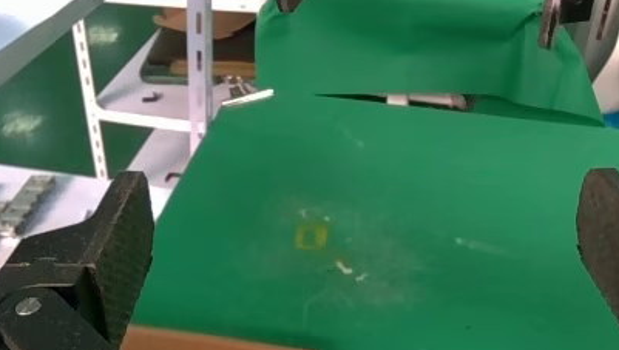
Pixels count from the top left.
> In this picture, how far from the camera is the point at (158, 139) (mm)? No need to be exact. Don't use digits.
Two thousand one hundred forty-five millimetres
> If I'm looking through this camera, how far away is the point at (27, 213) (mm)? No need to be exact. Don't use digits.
Eight hundred ninety-four millimetres
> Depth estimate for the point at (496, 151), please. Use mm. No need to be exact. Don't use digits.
Eight hundred fifty-eight millimetres
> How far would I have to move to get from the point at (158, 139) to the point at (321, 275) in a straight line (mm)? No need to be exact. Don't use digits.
One thousand five hundred sixty-nine millimetres
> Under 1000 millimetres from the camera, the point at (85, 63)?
No
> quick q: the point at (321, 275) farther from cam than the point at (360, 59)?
No
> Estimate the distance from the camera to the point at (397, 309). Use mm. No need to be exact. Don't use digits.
Six hundred forty millimetres
